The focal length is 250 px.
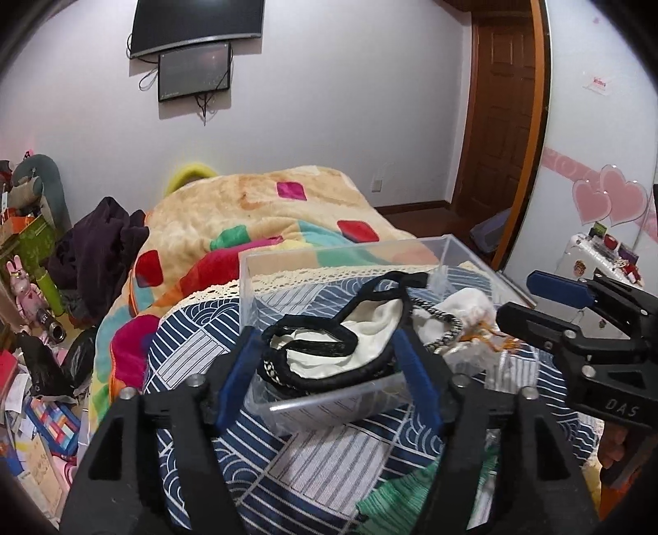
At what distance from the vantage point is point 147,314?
381mm

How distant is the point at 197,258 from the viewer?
0.518 m

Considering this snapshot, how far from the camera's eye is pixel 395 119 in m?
1.569

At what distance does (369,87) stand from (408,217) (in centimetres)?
108.4

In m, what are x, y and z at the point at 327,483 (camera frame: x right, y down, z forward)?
(-0.001, 0.159, 0.134)

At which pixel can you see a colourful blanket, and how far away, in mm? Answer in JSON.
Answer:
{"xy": [255, 222], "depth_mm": 545}

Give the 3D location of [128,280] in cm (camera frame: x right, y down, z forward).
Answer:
(-49.2, 3.5, 47.3)

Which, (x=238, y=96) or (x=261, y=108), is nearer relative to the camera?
(x=238, y=96)

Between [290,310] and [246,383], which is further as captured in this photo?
[290,310]

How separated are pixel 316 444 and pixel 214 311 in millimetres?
187

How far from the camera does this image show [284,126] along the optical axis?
131.3 centimetres

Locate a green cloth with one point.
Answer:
[407,498]

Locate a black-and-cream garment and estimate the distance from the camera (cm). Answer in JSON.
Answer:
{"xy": [354, 350], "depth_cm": 15.9}

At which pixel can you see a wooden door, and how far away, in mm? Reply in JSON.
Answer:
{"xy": [506, 124], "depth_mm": 1358}

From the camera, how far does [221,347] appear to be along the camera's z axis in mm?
230

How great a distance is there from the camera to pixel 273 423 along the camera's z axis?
145 mm

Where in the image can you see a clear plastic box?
(346, 403)

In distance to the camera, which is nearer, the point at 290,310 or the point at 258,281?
the point at 290,310

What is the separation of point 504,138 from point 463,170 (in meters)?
0.531

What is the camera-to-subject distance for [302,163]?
1.506m

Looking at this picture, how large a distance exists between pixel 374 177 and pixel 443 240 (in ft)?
5.344

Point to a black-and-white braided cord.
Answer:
(442, 319)

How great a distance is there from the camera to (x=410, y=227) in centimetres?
185.1
